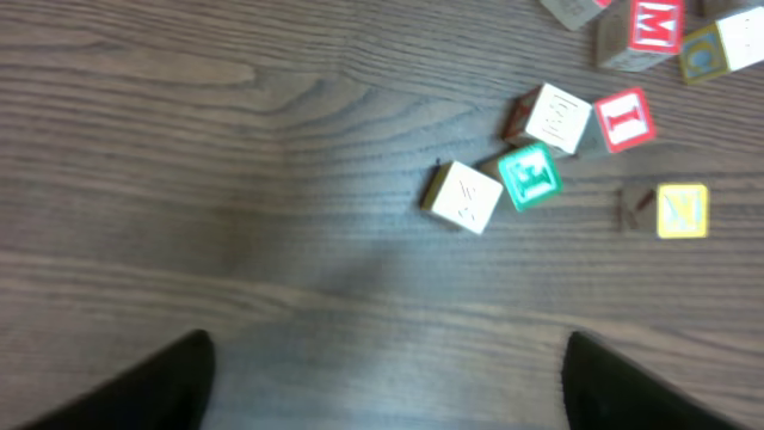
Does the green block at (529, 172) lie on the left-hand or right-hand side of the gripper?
right

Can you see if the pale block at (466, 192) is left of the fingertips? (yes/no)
no

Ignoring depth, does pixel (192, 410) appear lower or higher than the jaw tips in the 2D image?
lower

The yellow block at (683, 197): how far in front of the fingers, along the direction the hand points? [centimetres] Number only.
12.8

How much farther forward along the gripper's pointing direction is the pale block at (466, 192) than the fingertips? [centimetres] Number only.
11.8

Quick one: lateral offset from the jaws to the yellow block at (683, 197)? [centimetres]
right: 17.0

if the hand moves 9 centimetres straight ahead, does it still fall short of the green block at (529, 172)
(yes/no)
yes

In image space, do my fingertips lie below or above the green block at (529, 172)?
below

